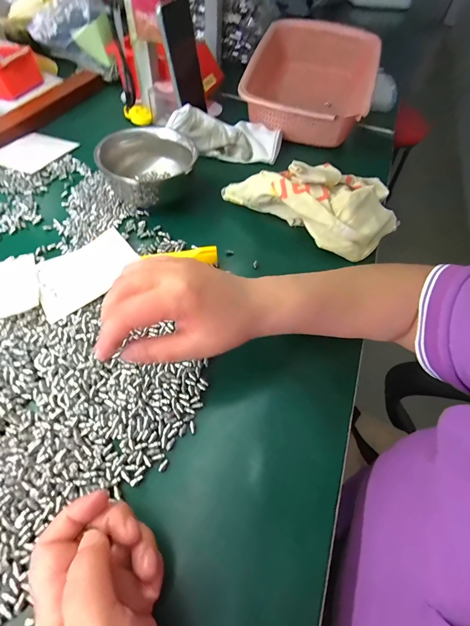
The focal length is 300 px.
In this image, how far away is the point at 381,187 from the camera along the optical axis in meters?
0.39

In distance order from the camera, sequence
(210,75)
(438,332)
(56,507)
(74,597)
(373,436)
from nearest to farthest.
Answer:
(74,597) → (56,507) → (438,332) → (373,436) → (210,75)

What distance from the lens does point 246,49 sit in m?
0.71

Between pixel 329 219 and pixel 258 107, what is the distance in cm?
27.5

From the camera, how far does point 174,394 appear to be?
27.7cm

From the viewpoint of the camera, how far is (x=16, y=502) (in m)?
0.22

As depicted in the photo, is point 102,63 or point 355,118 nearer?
point 355,118

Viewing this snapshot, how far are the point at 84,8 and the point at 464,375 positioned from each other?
816 mm

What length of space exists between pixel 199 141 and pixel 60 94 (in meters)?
0.33

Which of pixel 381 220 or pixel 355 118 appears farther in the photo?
pixel 355 118

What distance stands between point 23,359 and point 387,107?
2.512 ft

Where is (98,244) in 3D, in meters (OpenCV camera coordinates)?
(-0.162, -0.082, 0.362)

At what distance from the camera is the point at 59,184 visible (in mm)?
442

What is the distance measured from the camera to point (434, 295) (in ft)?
0.97

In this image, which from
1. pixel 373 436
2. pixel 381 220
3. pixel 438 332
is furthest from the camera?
pixel 373 436

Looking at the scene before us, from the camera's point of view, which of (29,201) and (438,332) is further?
(29,201)

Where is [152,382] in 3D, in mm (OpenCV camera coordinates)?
(-76, 64, 279)

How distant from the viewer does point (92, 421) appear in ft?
0.84

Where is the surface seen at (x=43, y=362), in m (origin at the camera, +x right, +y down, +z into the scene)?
(-0.178, 0.046, 0.282)

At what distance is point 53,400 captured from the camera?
0.27 meters

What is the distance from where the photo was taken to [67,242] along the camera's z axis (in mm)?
375

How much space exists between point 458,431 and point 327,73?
0.70m

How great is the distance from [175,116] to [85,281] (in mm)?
333
